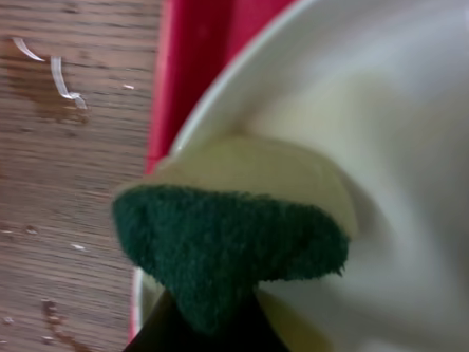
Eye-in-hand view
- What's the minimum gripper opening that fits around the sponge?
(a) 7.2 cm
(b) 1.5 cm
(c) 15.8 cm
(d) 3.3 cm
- d
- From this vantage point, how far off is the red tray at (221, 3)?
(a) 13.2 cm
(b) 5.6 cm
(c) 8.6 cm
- c
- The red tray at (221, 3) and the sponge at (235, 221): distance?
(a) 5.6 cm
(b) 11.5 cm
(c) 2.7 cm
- a
